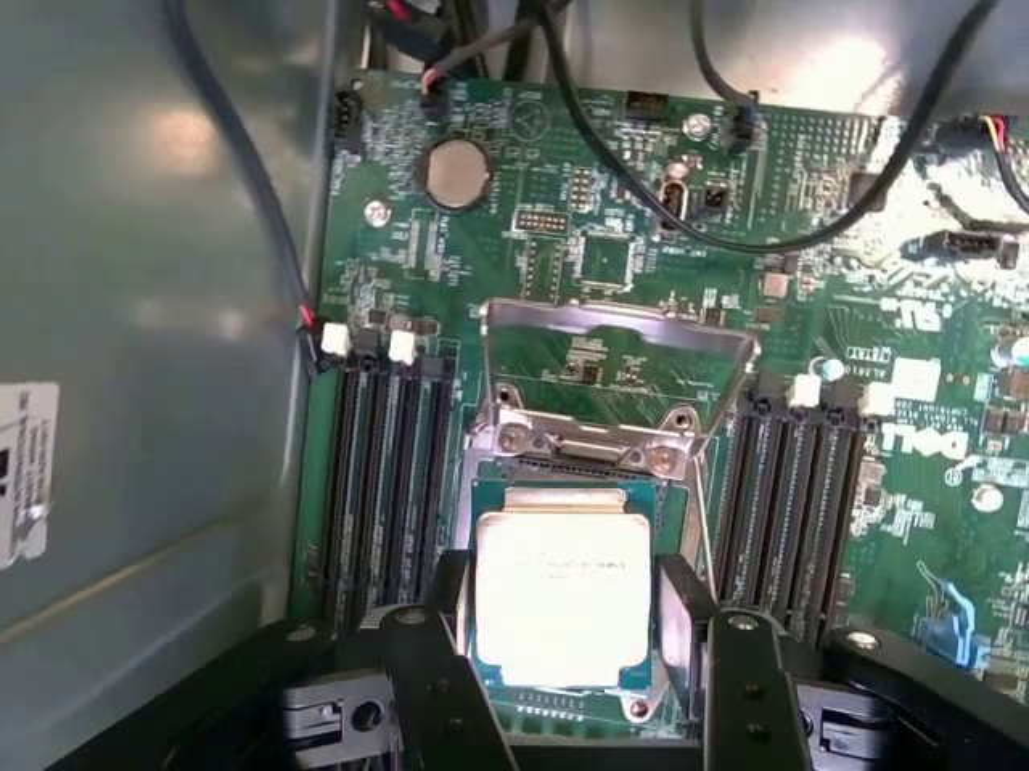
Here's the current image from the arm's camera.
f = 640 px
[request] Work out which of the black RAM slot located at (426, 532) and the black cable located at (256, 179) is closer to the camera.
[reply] The black cable
